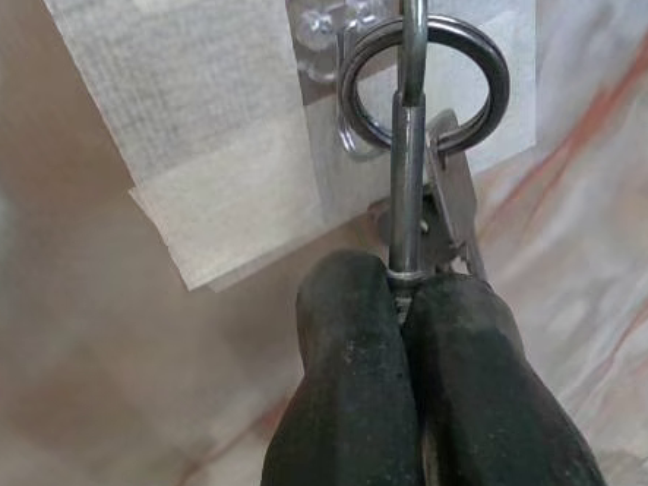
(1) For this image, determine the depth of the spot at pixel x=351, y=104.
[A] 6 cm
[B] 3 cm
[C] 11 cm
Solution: [C] 11 cm
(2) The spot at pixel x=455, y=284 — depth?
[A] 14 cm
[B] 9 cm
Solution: [B] 9 cm
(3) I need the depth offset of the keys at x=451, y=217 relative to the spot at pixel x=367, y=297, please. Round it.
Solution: 3 cm
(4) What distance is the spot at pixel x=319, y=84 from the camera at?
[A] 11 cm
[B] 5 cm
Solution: [A] 11 cm
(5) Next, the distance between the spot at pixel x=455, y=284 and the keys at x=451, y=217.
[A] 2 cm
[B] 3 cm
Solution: [B] 3 cm
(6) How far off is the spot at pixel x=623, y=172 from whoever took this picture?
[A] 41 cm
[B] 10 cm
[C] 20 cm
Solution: [C] 20 cm
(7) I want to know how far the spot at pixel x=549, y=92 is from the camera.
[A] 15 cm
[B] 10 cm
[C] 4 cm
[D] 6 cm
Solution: [A] 15 cm
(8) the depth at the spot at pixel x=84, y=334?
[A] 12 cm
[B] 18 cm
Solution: [A] 12 cm
